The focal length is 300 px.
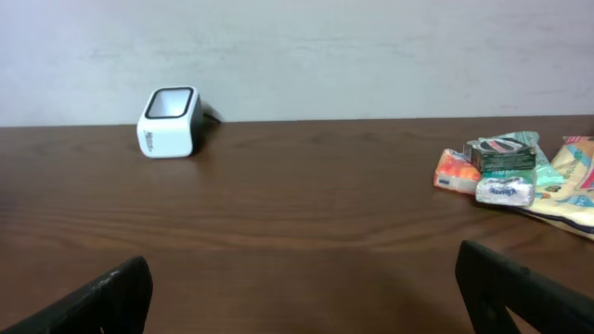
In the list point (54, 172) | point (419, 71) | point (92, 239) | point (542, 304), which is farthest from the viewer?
point (419, 71)

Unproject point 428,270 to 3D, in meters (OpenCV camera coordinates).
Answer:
(0.132, 0.103, 0.294)

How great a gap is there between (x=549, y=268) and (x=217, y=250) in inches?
13.13

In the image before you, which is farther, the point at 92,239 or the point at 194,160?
the point at 194,160

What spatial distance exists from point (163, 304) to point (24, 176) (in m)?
0.390

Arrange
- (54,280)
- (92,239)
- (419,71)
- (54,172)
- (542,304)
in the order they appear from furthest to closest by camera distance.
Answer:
(419,71) > (54,172) > (92,239) > (54,280) > (542,304)

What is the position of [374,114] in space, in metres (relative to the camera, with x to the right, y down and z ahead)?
(0.164, -0.105, 0.617)

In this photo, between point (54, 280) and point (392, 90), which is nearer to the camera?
point (54, 280)

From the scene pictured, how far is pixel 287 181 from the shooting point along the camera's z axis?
0.439 meters

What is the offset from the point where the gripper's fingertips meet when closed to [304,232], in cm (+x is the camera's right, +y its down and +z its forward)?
(1.2, 4.2, 25.4)

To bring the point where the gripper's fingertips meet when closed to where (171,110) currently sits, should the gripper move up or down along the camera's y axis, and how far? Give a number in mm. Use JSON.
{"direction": "up", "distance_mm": 129}

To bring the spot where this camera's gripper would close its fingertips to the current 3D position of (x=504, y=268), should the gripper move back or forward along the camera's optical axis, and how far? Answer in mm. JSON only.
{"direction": "back", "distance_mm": 20}

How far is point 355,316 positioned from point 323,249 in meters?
0.082

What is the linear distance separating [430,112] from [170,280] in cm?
55.4

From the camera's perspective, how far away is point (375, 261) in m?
0.308

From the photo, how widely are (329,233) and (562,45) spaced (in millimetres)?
566

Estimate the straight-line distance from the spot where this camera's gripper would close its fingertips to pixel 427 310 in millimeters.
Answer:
220

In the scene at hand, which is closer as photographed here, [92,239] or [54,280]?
[54,280]

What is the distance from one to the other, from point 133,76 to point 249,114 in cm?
23.9

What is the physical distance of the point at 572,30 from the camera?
0.525 meters

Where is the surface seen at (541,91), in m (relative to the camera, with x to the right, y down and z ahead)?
(0.481, -0.144, 0.580)

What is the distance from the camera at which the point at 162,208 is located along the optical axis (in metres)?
0.397

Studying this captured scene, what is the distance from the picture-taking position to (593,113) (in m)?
0.597

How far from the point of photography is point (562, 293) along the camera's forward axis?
0.062m

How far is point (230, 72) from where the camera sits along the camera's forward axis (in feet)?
1.916

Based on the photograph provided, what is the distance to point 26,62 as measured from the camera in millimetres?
585

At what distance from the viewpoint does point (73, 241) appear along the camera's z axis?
34.9 centimetres
